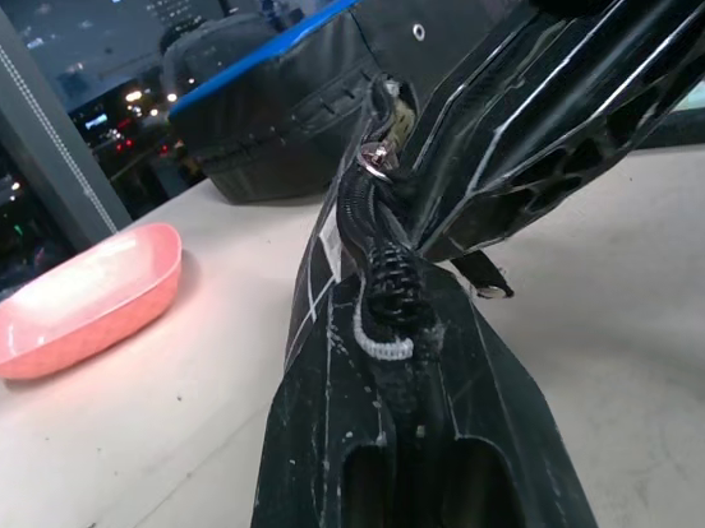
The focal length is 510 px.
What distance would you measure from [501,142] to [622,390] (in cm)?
11.5

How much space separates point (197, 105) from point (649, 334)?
37.6 centimetres

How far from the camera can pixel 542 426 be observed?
0.059 meters

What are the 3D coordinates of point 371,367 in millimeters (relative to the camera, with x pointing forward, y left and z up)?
(65, -2, -13)

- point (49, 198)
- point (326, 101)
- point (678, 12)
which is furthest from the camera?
point (49, 198)

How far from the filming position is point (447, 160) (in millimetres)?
100

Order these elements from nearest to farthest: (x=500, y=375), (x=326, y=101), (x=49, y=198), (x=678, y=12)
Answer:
(x=500, y=375)
(x=678, y=12)
(x=326, y=101)
(x=49, y=198)

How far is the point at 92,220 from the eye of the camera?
2.687 ft

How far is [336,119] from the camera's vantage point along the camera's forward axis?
0.397 metres

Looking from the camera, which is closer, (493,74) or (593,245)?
(493,74)

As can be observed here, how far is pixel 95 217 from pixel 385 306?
0.863 meters

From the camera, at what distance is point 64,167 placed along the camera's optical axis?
77.2 cm

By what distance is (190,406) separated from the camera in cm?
25.5

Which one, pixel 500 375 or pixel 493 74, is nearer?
pixel 500 375

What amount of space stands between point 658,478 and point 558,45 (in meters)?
0.118

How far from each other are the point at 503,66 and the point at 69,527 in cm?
24.1

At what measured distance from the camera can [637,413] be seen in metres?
0.156

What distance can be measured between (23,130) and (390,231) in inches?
32.74

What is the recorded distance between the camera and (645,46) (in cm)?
8.6

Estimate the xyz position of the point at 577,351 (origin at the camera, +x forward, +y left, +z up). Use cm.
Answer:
(18.5, -8.2, -3.2)

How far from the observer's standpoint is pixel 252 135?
411 millimetres

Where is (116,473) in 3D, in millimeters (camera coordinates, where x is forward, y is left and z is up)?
(231, 109, -98)

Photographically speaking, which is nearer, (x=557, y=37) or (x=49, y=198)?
(x=557, y=37)
